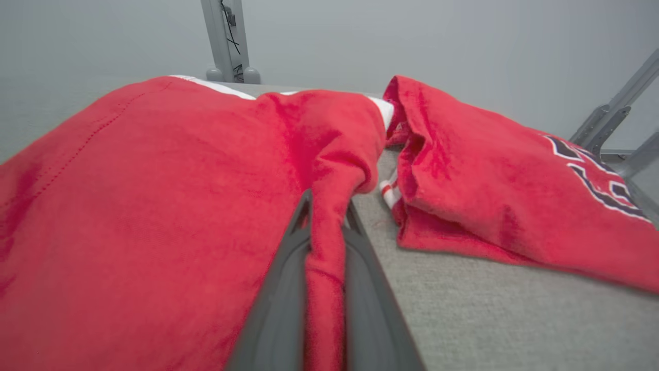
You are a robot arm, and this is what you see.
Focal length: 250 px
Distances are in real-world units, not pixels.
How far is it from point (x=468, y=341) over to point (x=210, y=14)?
67cm

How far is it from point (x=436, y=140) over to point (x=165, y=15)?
63cm

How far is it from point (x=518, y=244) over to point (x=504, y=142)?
7cm

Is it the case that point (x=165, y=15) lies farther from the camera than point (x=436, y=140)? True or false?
true

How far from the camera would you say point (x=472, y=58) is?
60cm

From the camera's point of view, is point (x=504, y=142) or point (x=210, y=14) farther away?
point (x=210, y=14)

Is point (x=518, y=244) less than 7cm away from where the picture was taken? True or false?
false

